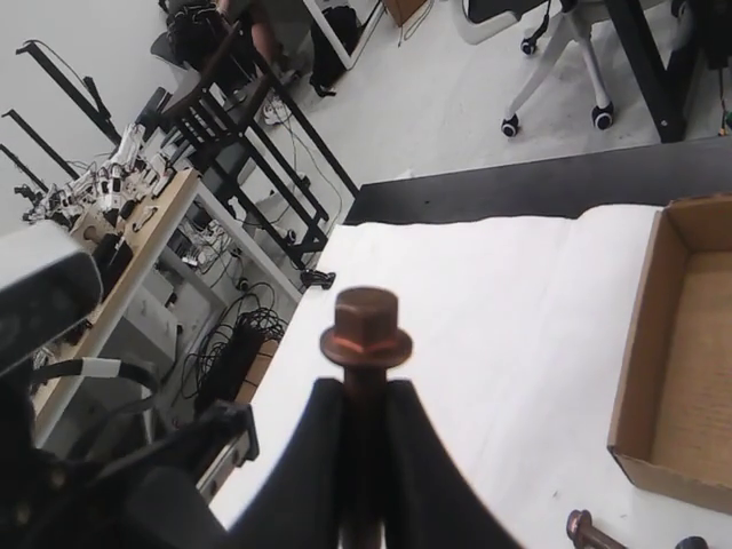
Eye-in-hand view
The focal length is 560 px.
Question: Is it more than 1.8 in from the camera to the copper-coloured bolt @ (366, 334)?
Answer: Yes.

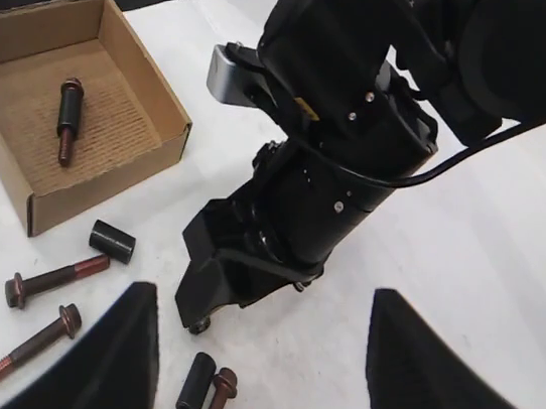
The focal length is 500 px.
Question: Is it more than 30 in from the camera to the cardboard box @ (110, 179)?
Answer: No.

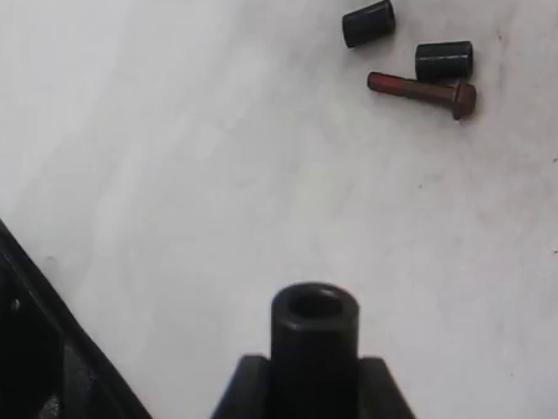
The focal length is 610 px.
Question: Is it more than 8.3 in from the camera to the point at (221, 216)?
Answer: Yes.

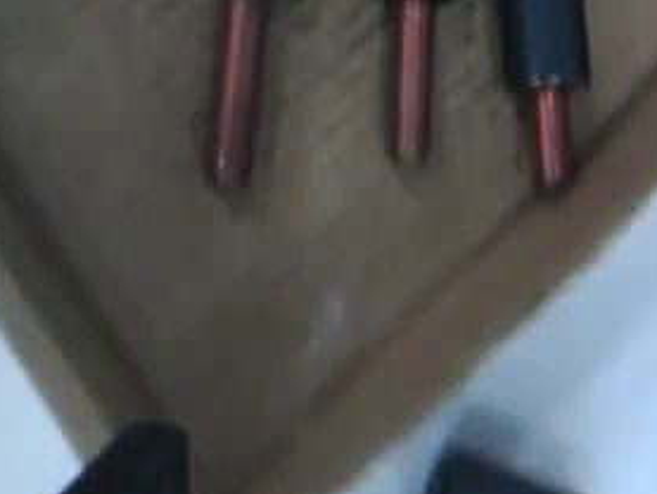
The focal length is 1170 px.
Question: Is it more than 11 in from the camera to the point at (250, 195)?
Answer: No.

